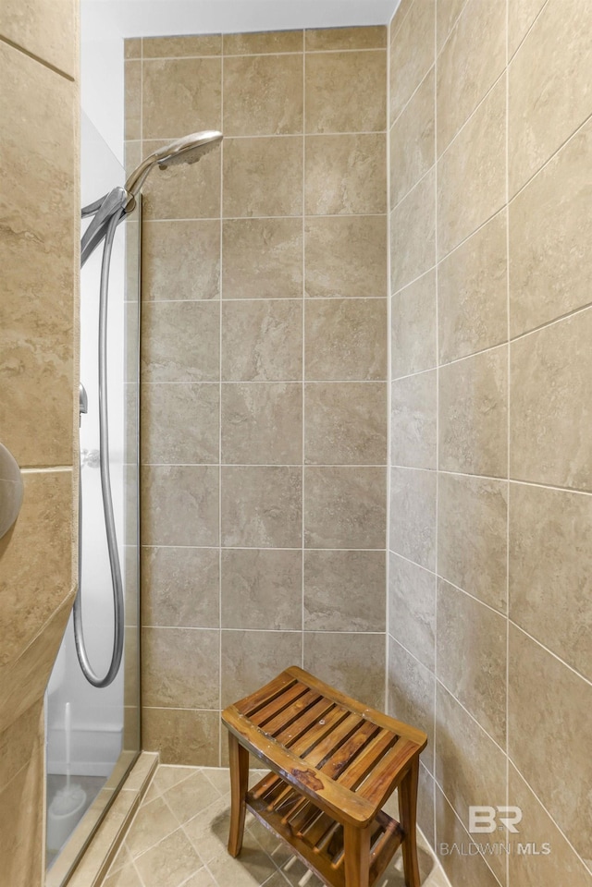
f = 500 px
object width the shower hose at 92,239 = 1.3 cm
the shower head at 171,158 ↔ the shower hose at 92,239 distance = 20.3 cm
